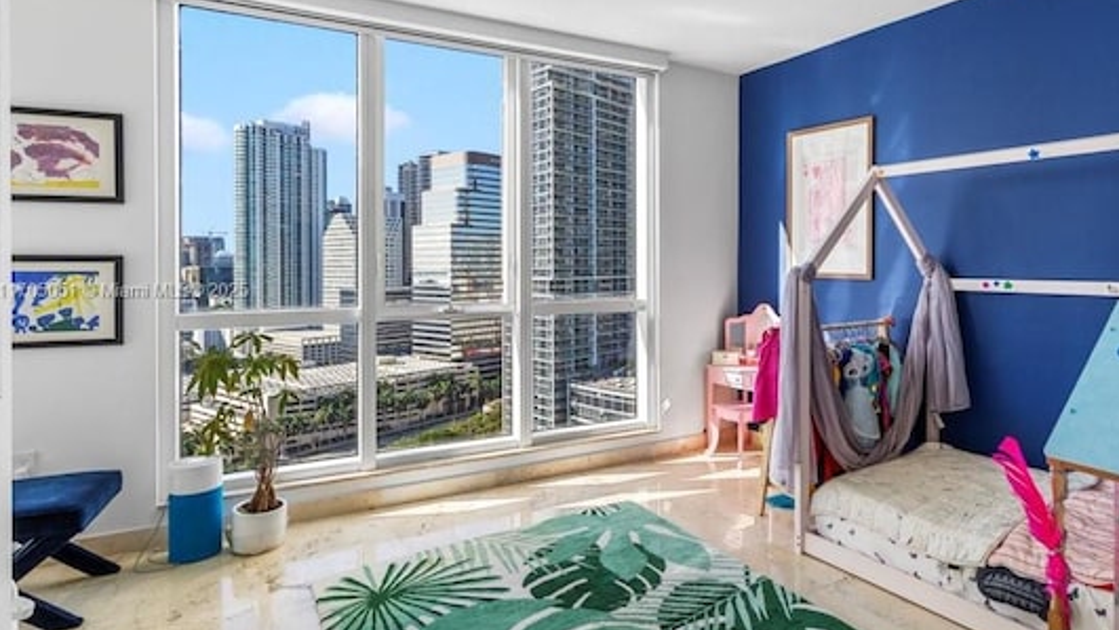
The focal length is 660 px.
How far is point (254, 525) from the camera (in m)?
3.04
